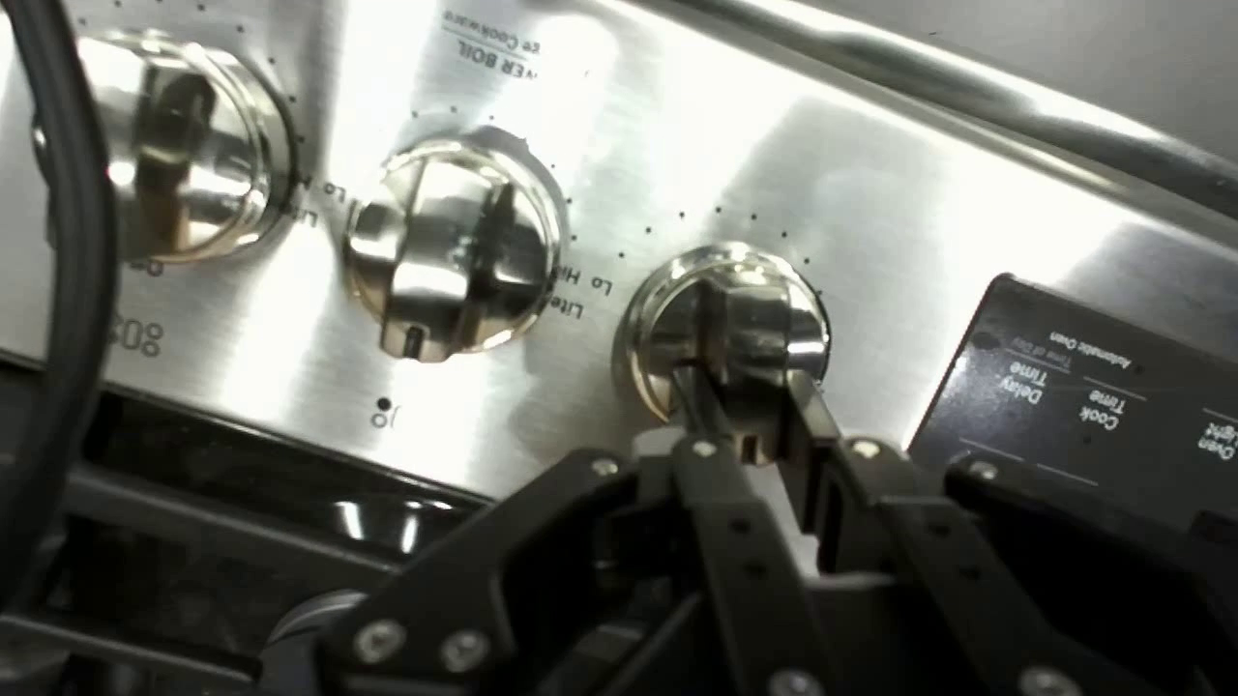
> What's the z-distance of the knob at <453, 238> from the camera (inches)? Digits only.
6.0
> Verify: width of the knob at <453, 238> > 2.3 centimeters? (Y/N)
Y
